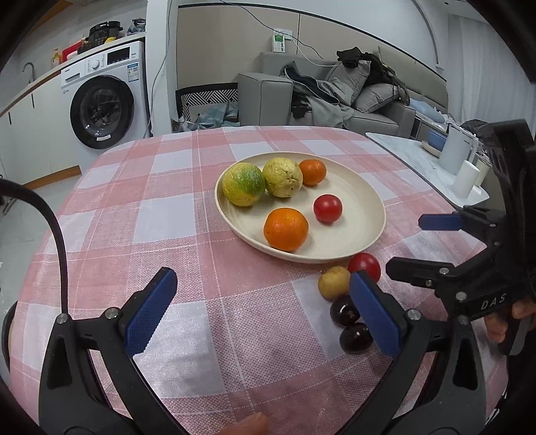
Prompt: If a divider were set up midway between the red tomato near (328, 208) and the green-yellow citrus, which compartment would the green-yellow citrus end up in, from the camera's view: right or left?
Response: Left

Prompt: Sweeping a ruler's edge bottom-to-top across the picture, which object does it meet first, the red tomato near (328, 208) or the tan fruit near (333, 282)?
Response: The tan fruit

Prompt: With the gripper at the image centre, which of its sides is less likely to bump the cream plate near (355, 234), right or left?
Response: Left

Prompt: If you crop this photo from the bottom edge upward, is the green-yellow citrus the last of the two to be cut away, compared with the tan fruit near (333, 282)?
Response: Yes

Prompt: Which side, right or left, should the arm veer to deliberately nudge the cream plate near (355, 234)?
Response: Right

Prompt: Reading the image from left to right, which do you come to first, the green-yellow citrus or the tan fruit near (333, 282)?
Response: The green-yellow citrus

